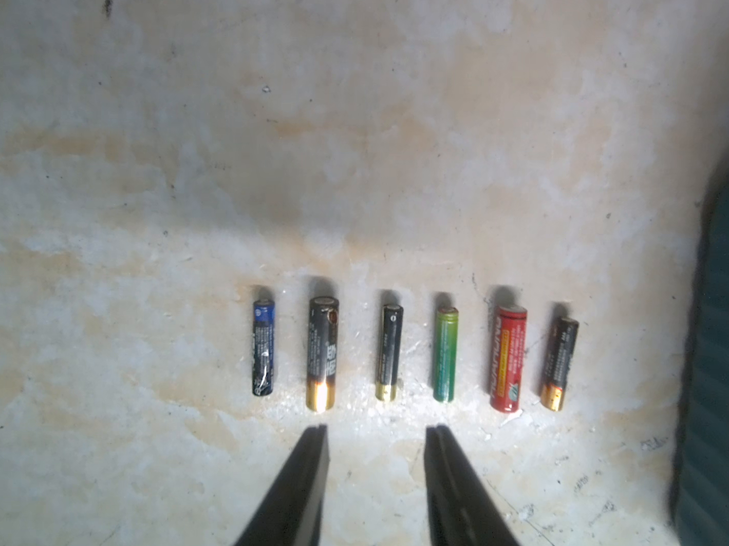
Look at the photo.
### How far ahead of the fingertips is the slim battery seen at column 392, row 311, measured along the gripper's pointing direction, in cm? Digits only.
7

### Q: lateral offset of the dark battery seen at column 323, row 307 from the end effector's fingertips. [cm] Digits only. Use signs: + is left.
3

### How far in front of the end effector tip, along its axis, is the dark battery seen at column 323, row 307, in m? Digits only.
0.06

